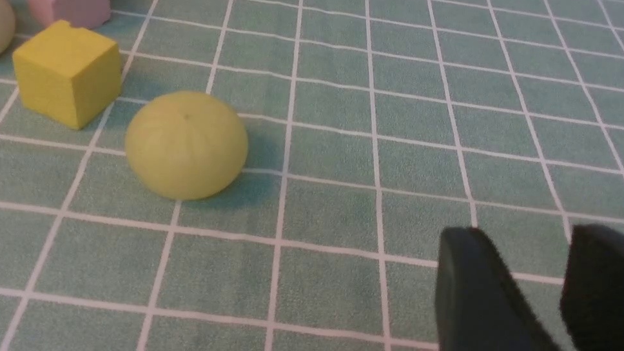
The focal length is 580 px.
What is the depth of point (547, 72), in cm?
39.3
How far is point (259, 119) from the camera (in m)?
0.321
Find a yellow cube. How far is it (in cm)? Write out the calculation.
Position in the image: (68, 59)
Edges: (16, 49), (118, 96)
Apparent size = √((118 - 16)² + (96 - 49)²) = 112 px
Physical size ≈ 5.4 cm
Distance = focal length · physical size / apparent size = 580 · 5.4 / 112 = 28.0 cm
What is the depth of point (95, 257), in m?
0.246
